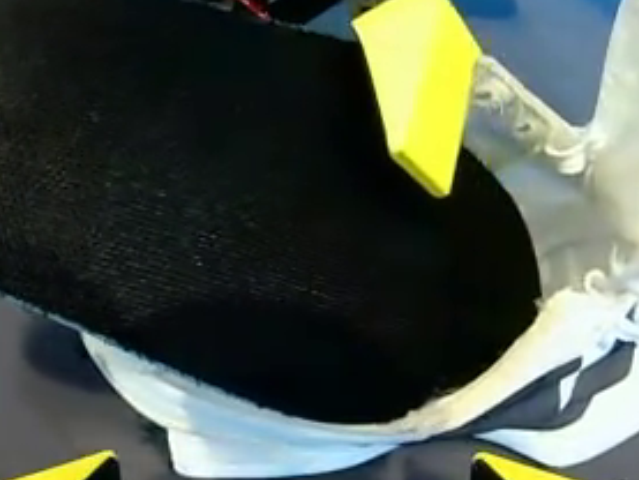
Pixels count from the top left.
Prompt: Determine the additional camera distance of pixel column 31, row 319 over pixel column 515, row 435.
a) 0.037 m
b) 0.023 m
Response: a) 0.037 m

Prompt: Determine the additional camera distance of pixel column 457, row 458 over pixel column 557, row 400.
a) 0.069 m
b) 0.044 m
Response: b) 0.044 m

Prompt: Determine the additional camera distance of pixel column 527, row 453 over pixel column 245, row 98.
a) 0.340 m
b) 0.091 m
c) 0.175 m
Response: b) 0.091 m

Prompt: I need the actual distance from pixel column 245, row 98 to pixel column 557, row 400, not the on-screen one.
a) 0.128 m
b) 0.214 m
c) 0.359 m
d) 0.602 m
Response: a) 0.128 m

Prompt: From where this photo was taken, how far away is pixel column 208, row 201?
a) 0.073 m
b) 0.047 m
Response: a) 0.073 m

